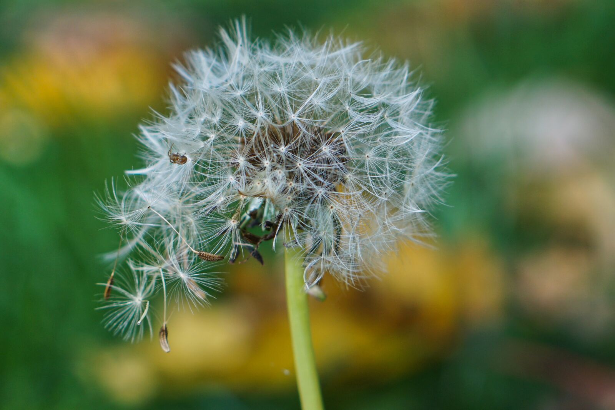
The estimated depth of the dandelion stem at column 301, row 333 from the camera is 8.6cm.
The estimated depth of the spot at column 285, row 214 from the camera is 8.9cm.
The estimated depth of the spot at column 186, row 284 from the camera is 9.3cm.
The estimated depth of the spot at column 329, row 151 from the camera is 9.3cm.
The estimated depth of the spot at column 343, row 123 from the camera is 9.8cm.
